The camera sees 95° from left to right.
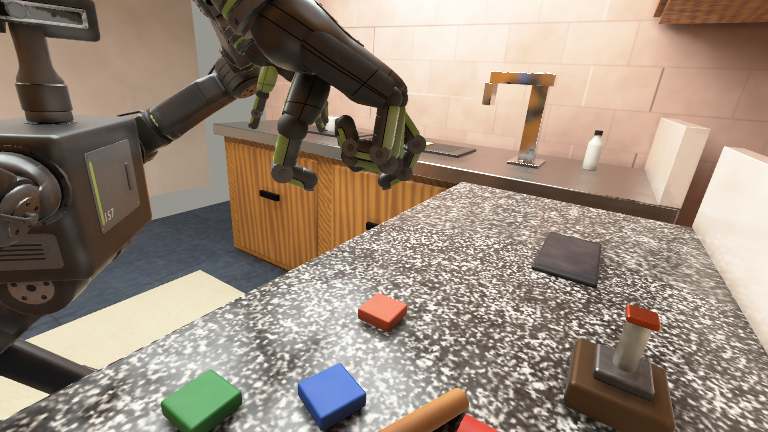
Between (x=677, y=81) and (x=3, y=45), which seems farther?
(x=3, y=45)

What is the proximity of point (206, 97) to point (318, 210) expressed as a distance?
127.7 cm

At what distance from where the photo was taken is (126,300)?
1.970 metres

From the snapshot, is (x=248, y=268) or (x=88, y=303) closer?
(x=88, y=303)

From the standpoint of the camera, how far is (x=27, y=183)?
0.464 m

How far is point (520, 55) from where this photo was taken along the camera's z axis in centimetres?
195.7

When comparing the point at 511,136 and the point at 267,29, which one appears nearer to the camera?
the point at 267,29

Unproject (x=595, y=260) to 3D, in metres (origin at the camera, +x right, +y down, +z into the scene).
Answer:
(0.417, 0.088, 0.694)

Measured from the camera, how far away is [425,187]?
163.3cm

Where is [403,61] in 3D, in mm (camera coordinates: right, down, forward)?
(129, -1024, 2333)

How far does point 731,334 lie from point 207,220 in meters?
3.366

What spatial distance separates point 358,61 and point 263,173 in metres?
2.149

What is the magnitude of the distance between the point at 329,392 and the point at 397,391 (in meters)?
0.076

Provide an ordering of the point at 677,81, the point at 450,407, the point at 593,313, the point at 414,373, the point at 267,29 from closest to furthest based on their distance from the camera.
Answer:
the point at 267,29 < the point at 450,407 < the point at 414,373 < the point at 593,313 < the point at 677,81

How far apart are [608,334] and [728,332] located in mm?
193

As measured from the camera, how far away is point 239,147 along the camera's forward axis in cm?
228.2

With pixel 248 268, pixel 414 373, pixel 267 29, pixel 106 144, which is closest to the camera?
pixel 267 29

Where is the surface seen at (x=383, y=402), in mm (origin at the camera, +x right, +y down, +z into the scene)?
(-1, 193, 364)

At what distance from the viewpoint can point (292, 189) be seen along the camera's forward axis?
6.949 ft

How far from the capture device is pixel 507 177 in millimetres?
1388

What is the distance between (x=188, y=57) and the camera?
142.80 inches

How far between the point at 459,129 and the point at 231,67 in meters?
1.721

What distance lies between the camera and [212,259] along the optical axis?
249.7 cm
